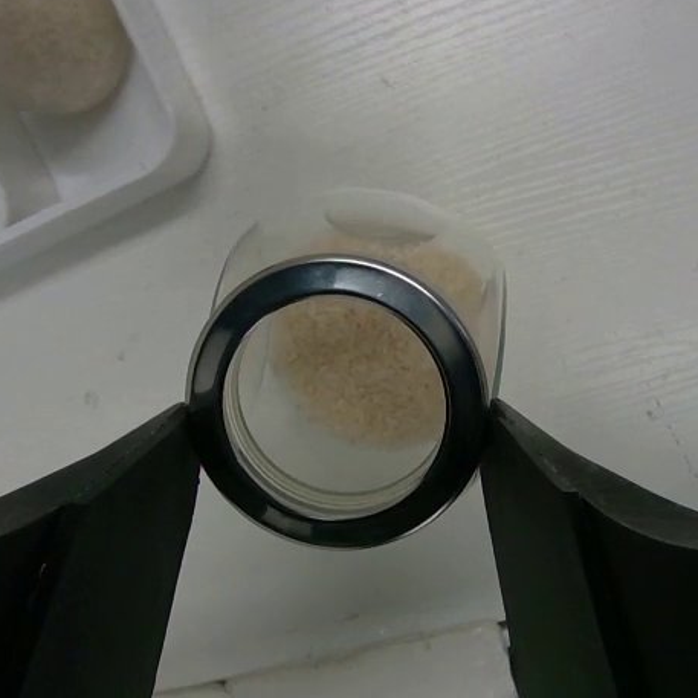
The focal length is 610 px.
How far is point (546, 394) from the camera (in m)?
0.264
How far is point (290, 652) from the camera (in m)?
0.302
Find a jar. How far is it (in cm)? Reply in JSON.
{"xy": [347, 358], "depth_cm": 16.3}
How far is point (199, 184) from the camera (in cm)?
25.8
